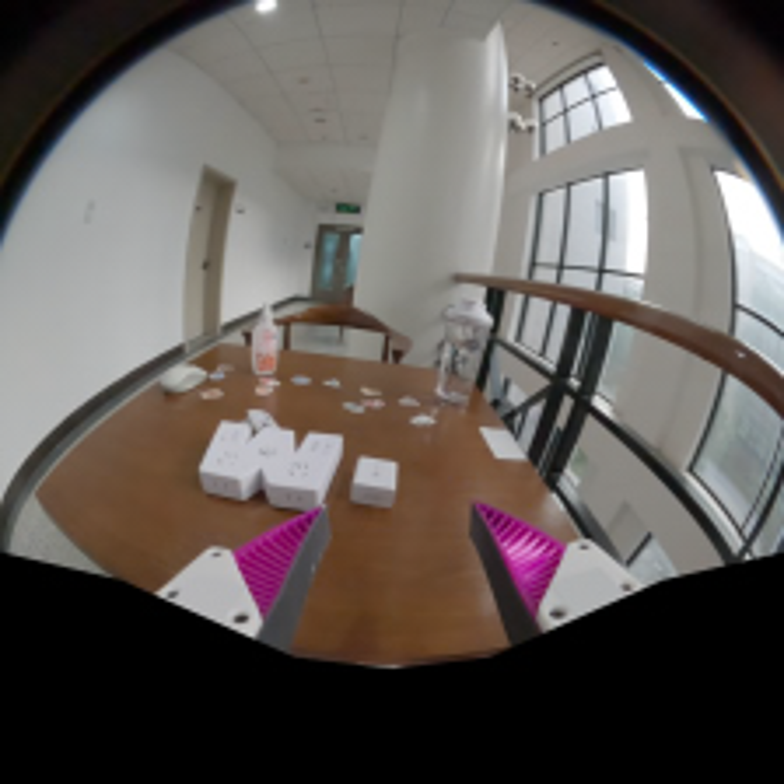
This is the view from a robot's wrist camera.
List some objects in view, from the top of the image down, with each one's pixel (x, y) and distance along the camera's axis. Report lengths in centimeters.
- brown wooden chair: [344, 316], 127.5 cm
- clear plastic bottle: [467, 323], 52.7 cm
- clear plastic bottle: [264, 334], 55.7 cm
- small paper piece: [502, 442], 48.4 cm
- small white box: [236, 463], 28.1 cm
- small white box: [376, 481], 30.8 cm
- small white box: [295, 484], 27.3 cm

